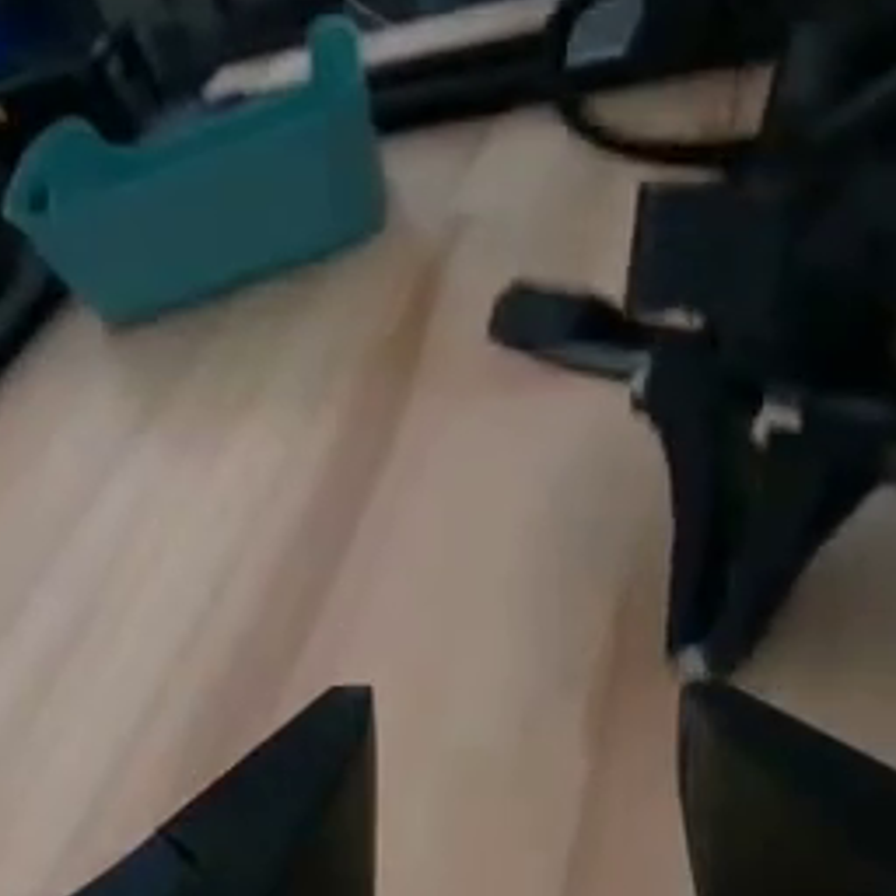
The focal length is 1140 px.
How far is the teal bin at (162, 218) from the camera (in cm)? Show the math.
Physical span ≈ 18.6 cm
Edge pixels: (36, 251), (367, 119)
Span in pixels = √((367 − 36)² + (251 − 119)²) = 356 px
Depth = focal length × physical span / span in pixels = 1140 × 18.6 / 356 = 59.6 cm
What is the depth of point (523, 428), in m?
0.449
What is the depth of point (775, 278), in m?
0.263
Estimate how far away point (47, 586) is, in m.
0.481
